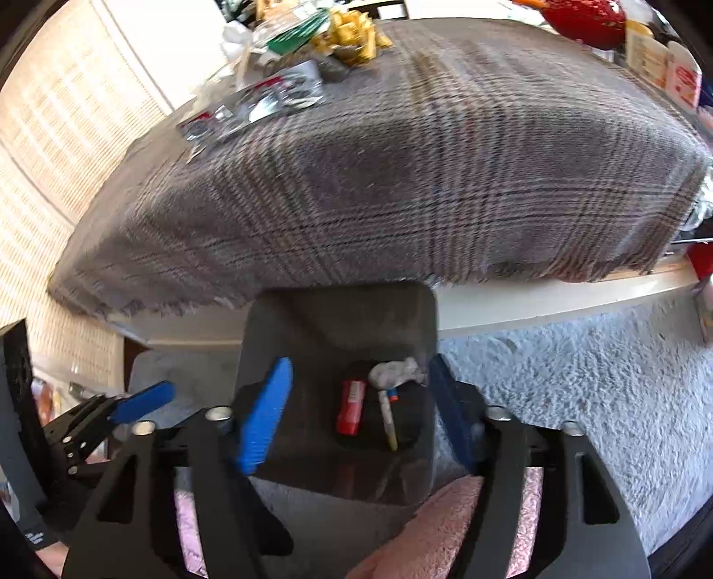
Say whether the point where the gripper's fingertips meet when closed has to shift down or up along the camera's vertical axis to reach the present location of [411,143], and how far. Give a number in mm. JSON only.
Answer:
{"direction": "up", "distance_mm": 110}

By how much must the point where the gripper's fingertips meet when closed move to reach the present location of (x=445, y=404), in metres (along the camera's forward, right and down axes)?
(-0.039, 0.031, 0.004)

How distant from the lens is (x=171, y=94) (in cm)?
54.4

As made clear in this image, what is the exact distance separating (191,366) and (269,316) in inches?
16.94

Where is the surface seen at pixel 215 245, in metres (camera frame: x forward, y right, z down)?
(0.193, -0.110, -0.037)

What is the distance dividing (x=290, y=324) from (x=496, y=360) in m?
0.331

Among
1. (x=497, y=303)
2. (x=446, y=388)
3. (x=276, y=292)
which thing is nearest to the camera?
(x=446, y=388)

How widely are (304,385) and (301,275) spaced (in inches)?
3.84

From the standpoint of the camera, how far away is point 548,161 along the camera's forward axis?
0.381 ft

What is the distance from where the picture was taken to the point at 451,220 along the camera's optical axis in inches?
6.66

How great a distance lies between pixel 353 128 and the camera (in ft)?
0.389

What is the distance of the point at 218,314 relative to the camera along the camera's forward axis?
43.6 cm

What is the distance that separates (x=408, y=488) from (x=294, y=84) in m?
0.301

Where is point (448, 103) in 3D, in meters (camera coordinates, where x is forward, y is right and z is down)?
(0.107, 0.046, -0.095)

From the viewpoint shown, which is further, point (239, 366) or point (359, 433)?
point (239, 366)

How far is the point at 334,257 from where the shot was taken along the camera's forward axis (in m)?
0.212

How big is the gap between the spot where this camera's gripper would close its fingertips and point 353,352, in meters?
0.103

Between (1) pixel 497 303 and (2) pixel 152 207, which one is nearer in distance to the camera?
(2) pixel 152 207

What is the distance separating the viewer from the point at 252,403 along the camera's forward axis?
8.2 cm

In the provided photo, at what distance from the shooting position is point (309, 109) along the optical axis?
0.143 m

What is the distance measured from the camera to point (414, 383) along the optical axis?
20.5 cm

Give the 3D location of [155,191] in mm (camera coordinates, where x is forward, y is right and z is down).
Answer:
(165, -160, -81)

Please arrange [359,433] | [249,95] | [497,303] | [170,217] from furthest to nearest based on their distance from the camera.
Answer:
[497,303] > [359,433] > [170,217] > [249,95]

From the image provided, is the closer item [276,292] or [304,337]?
[304,337]

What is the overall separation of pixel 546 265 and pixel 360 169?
190mm

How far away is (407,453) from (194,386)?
53.3cm

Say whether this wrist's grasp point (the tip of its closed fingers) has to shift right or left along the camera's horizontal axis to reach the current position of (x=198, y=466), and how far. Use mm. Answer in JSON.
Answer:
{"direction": "left", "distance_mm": 40}
